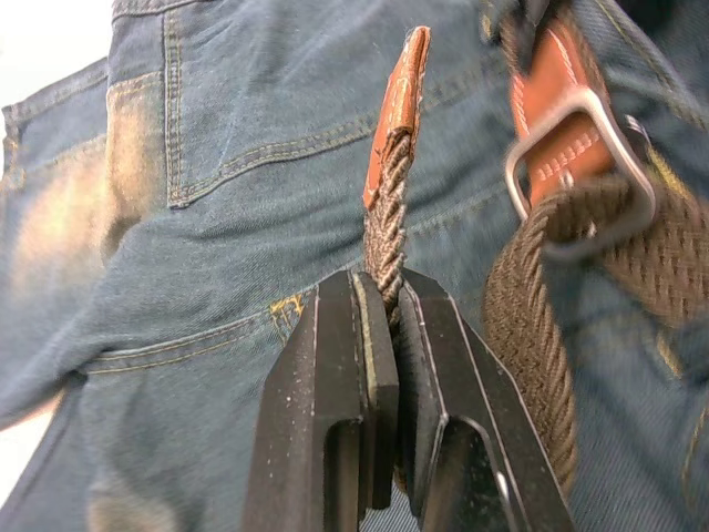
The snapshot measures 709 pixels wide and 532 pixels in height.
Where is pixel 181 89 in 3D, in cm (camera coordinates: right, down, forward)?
(-10.0, -10.2, 25.1)

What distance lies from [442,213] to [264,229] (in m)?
0.083

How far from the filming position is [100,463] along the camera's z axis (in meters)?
0.209

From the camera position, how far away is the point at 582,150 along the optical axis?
133 millimetres

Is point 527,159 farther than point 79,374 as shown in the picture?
No

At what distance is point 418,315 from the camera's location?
7.1 centimetres

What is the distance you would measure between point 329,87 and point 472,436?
0.193 metres

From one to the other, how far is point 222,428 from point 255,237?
8.9cm

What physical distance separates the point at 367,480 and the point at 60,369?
0.706 ft

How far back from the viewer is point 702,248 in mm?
121

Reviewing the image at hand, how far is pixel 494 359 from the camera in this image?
0.066m

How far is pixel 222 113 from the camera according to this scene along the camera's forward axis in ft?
0.782

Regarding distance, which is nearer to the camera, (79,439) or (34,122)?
(79,439)

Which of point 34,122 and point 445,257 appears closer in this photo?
point 445,257

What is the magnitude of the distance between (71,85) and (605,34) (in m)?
0.354

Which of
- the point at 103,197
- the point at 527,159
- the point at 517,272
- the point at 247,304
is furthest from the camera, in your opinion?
the point at 103,197

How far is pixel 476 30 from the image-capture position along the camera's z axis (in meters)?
0.192

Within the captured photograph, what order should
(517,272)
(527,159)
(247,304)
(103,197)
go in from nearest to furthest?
1. (517,272)
2. (527,159)
3. (247,304)
4. (103,197)

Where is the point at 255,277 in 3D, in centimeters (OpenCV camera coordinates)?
(-4.6, 0.6, 20.2)

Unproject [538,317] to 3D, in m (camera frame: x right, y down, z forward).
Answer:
(0.045, 0.013, 0.106)

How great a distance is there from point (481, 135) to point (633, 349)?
99mm

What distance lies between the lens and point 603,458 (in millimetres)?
139

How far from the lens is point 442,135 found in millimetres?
186
